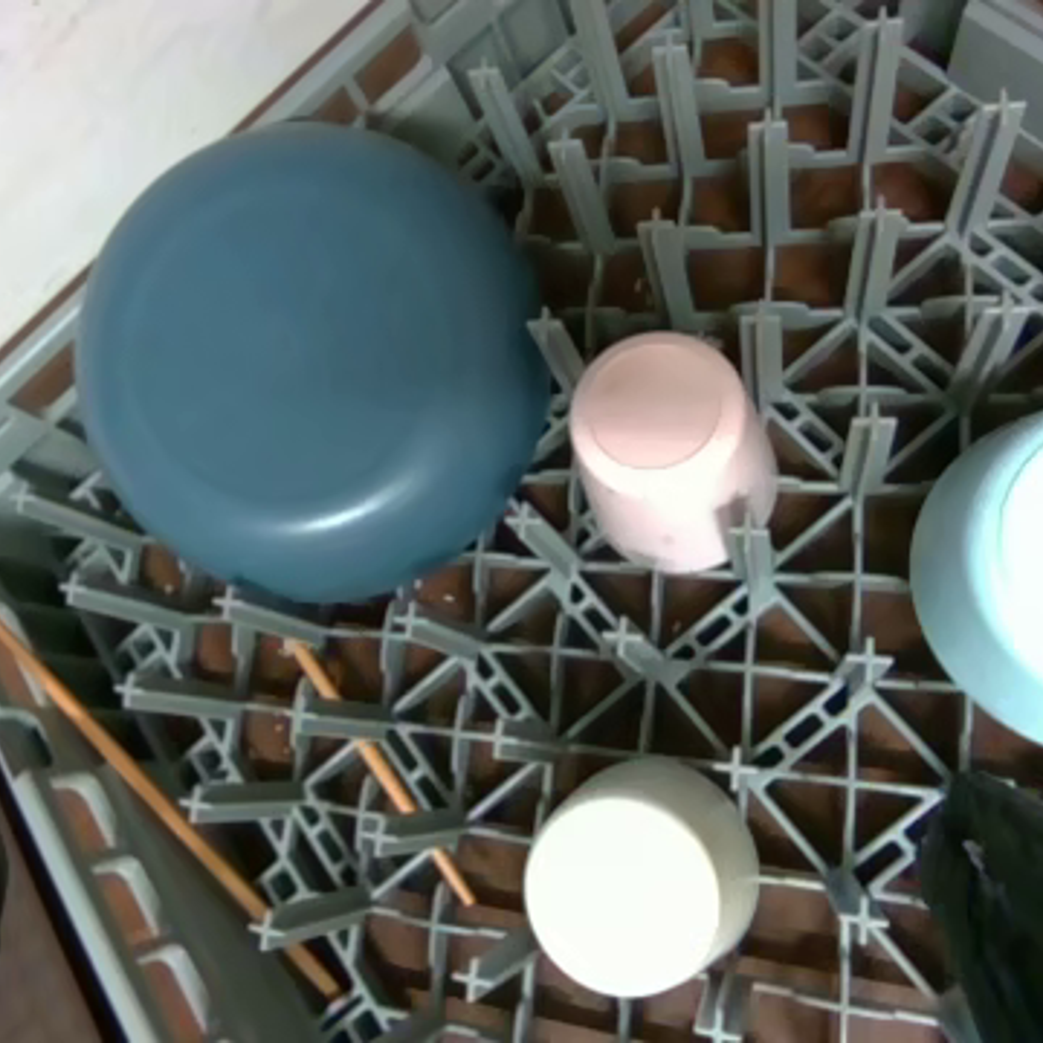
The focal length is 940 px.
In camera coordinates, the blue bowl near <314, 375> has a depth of 35.2 cm.
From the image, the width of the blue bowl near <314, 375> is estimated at 18.6 cm.
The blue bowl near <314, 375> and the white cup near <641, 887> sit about 20.8 cm from each other.
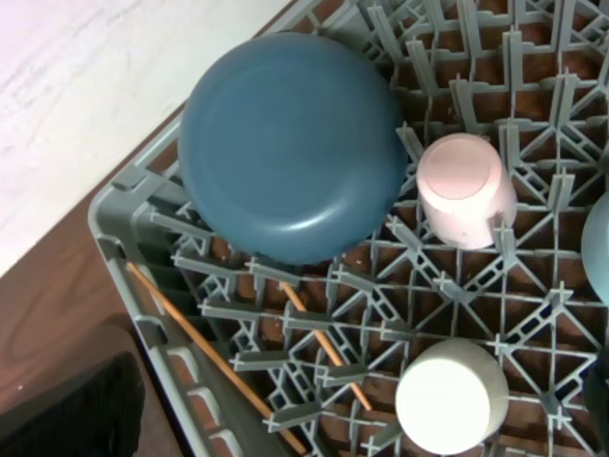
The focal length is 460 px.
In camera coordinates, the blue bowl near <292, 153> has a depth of 35.1 cm.
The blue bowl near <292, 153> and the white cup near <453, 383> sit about 20.2 cm from each other.
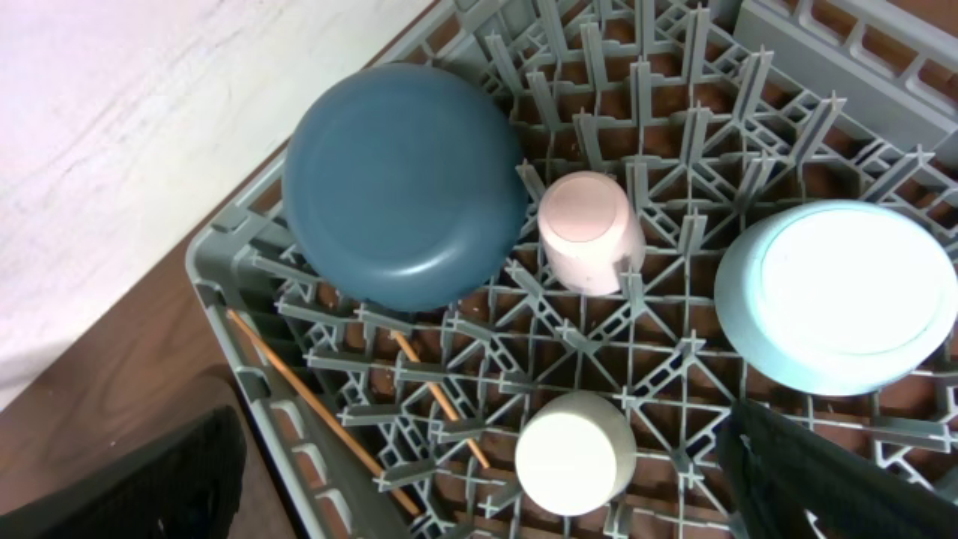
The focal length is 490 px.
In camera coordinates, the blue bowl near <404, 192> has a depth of 35.1 cm.
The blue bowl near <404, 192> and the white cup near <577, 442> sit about 20.3 cm from each other.
